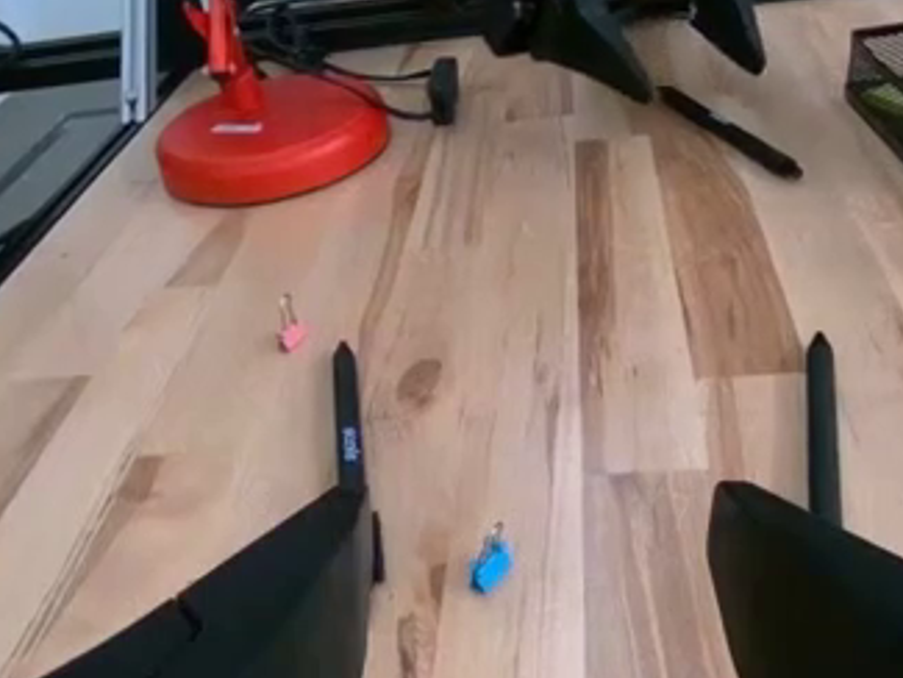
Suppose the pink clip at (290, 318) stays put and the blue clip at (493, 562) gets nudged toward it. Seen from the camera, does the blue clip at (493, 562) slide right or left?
left

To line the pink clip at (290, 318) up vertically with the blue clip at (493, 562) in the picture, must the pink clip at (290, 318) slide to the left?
no

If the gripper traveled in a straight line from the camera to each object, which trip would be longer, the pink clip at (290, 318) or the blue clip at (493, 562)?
the pink clip

